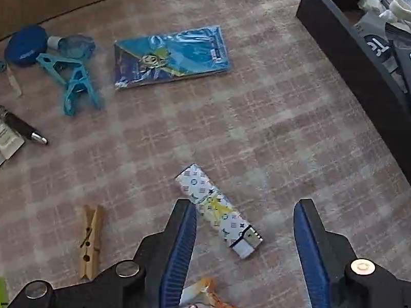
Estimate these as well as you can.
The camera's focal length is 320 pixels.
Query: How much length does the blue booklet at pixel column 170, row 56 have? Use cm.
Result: It's 11.0 cm long.
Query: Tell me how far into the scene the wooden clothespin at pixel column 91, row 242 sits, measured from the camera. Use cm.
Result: Roughly 20.2 cm from the viewpoint.
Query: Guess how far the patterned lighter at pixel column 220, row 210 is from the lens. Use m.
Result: About 0.230 m from the camera.
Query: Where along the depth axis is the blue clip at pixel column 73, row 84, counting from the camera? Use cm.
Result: Maybe 25.3 cm.
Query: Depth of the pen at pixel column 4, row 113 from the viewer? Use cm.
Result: It's about 23.0 cm away.
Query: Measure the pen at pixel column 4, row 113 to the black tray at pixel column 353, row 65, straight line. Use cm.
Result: It's about 34.1 cm.
